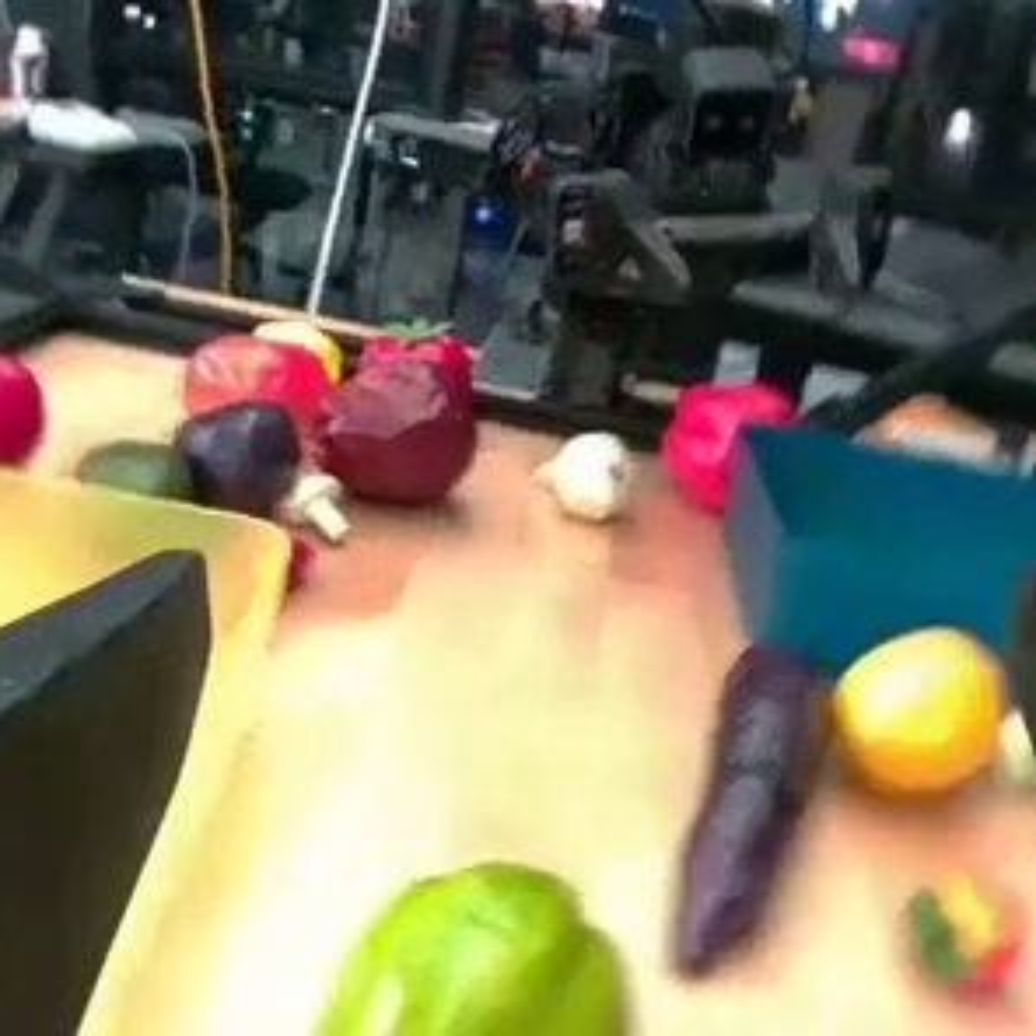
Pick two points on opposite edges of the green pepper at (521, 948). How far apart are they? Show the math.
Physical size ≈ 6.2 cm
Opposite edges: (351, 948), (614, 948)
Apparent size = 614 - 351 = 263 px
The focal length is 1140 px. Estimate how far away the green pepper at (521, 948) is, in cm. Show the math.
Depth = focal length · physical size / apparent size = 1140 · 6.2 / 263 = 26.9 cm
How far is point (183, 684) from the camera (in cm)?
10.8
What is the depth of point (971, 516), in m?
0.65
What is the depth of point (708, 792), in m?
0.38
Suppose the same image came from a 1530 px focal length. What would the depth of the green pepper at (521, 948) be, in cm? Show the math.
Depth = focal length · physical size / apparent size = 1530 · 6.2 / 263 = 36.1 cm
